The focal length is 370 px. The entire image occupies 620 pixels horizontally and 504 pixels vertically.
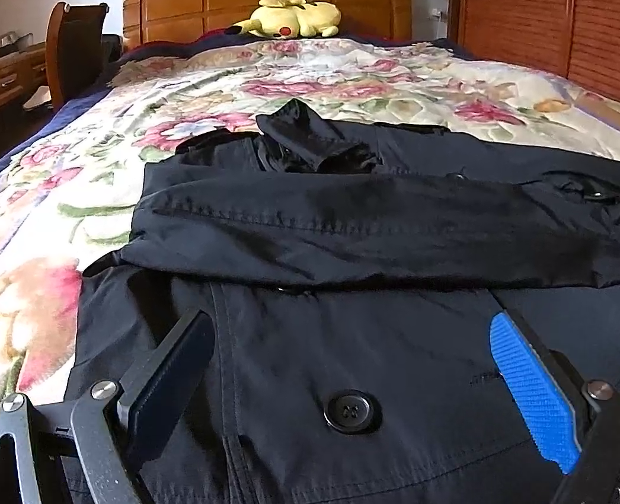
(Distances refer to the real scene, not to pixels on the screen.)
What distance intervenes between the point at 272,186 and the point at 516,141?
39.7 centimetres

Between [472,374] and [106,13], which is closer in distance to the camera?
[472,374]

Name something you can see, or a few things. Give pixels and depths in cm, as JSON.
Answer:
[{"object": "yellow plush toy", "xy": [291, 17], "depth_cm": 131.6}, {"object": "flowered bedspread", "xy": [63, 186], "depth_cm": 41.8}, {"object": "black coat", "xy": [360, 352], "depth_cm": 19.5}]

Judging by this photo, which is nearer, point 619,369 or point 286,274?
point 619,369

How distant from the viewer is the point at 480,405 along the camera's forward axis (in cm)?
15.3

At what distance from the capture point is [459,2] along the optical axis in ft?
4.129

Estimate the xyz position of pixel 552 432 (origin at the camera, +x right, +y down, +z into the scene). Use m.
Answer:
(0.053, 0.043, 0.062)

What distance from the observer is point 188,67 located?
3.762ft

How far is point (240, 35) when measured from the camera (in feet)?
4.262

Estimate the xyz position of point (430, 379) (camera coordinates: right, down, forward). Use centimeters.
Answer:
(6.0, 6.7, 17.4)

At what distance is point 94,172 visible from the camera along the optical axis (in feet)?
1.471

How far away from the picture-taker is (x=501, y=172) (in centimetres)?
35.6

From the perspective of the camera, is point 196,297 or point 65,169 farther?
point 65,169

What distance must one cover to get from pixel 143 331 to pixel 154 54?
59.28 inches

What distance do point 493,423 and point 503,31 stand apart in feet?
4.756

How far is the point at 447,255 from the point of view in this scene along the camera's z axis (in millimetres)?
260

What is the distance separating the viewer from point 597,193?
0.304 m

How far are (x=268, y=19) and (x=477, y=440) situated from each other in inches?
62.76
